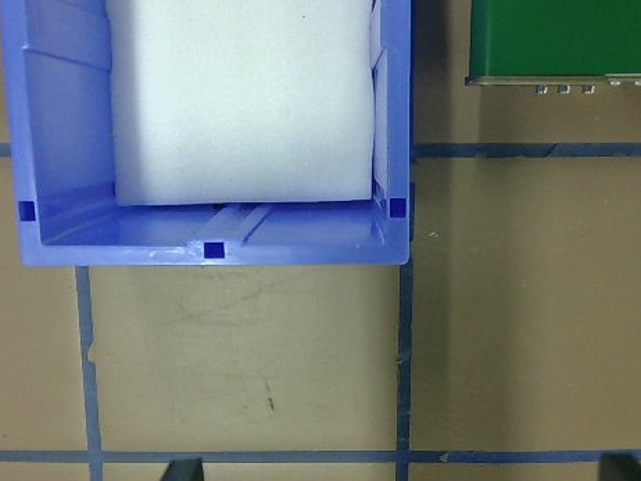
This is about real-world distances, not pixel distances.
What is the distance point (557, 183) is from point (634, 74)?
0.10 metres

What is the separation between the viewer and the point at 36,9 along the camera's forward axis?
0.33 m

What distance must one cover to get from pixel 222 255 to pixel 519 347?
25.7 cm

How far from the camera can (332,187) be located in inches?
16.78

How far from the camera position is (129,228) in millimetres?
384

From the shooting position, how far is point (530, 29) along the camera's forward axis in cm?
36.6

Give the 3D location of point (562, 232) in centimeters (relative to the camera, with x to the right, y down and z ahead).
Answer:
(17.5, -0.6, 45.8)

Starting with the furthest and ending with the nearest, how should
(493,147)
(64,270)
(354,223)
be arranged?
1. (64,270)
2. (493,147)
3. (354,223)

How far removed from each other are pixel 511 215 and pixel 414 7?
16.1cm

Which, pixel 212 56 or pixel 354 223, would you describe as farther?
pixel 212 56

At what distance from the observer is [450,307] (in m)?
0.47

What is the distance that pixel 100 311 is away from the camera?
19.13 inches

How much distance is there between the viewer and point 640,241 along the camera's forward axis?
45.6 centimetres

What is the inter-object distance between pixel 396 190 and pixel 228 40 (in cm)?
16.8

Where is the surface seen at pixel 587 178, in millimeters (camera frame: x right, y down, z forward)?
(190, -45, 450)

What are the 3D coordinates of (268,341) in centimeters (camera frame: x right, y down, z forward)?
(-3.9, 7.6, 48.4)

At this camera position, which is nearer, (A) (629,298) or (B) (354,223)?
(B) (354,223)

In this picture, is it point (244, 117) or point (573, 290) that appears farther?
point (573, 290)

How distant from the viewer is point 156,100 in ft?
1.38

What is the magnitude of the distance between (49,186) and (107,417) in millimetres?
229

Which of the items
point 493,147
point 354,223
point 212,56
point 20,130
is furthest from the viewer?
point 493,147

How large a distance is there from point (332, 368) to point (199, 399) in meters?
0.10

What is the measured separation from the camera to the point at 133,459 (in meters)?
0.51
